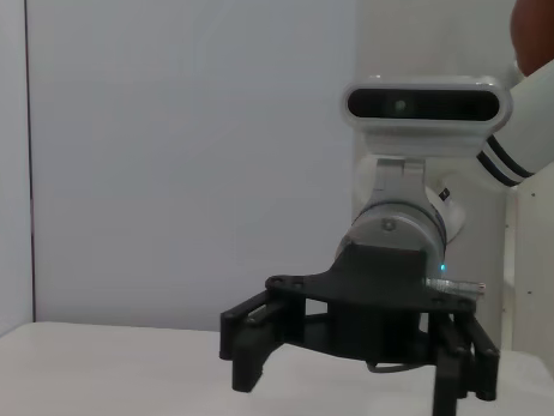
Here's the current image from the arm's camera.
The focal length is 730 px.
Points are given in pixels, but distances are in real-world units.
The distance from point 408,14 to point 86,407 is 105.9 centimetres.
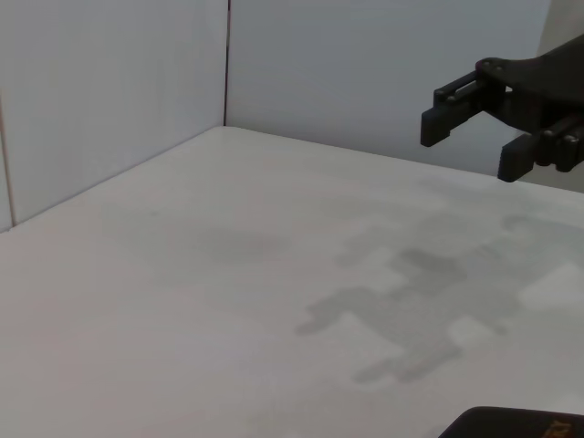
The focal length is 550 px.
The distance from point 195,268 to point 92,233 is 9.8 centimetres.
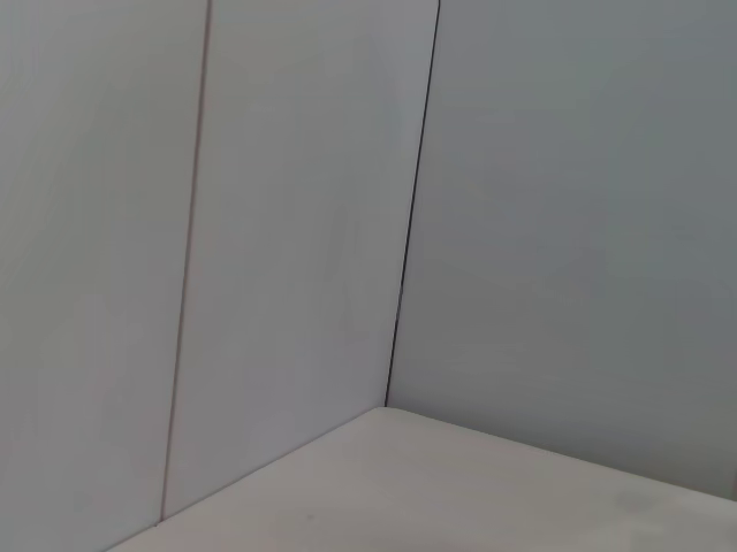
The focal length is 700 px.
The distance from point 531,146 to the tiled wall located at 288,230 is 31.2 centimetres.
